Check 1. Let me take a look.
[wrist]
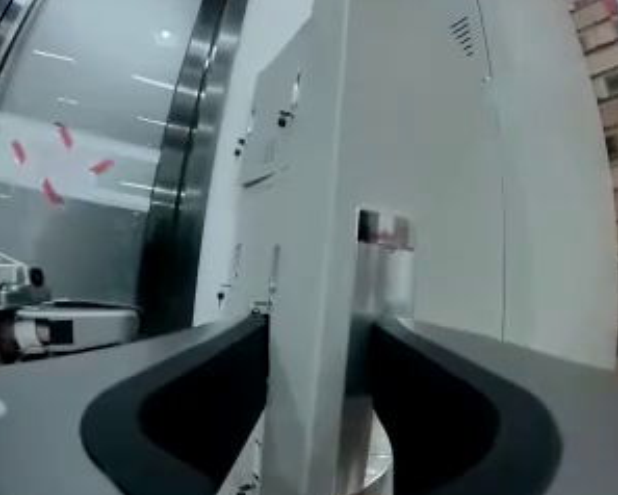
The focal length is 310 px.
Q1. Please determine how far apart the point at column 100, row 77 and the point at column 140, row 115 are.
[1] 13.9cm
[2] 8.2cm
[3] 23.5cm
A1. [3]

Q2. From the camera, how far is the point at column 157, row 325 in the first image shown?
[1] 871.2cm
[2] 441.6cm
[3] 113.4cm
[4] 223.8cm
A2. [3]

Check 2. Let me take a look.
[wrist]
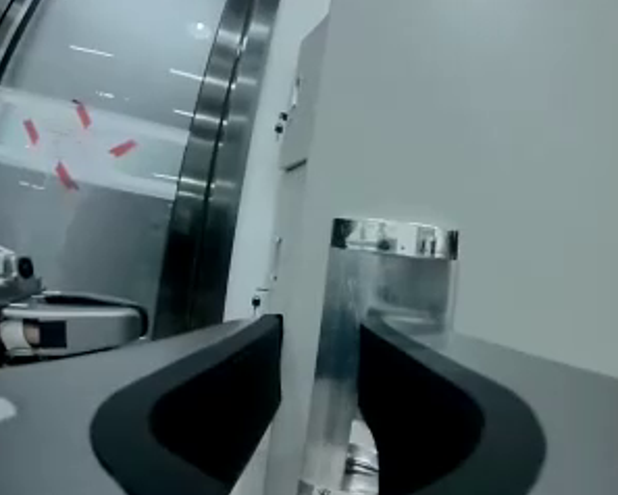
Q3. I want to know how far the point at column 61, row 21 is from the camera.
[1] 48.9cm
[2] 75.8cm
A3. [2]

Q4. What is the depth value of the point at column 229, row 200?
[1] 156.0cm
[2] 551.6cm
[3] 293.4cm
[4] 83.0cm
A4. [4]

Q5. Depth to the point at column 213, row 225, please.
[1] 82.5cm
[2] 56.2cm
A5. [1]

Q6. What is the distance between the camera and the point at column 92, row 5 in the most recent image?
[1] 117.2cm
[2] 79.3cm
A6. [2]

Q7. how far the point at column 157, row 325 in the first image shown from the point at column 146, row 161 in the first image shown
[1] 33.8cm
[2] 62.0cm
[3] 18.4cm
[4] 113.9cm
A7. [2]

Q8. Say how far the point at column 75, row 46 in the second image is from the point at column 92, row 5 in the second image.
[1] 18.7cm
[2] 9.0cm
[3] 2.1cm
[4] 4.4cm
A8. [1]

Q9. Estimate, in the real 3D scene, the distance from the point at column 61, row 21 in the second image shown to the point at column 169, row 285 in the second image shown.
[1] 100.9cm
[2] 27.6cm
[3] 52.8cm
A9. [1]

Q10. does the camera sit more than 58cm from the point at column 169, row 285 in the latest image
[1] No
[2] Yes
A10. [2]

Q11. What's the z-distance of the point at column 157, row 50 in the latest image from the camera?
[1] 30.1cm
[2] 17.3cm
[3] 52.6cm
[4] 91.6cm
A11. [4]

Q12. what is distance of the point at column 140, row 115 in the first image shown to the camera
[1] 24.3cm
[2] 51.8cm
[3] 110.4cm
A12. [3]

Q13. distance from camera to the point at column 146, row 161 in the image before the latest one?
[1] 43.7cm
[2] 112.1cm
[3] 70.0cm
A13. [2]

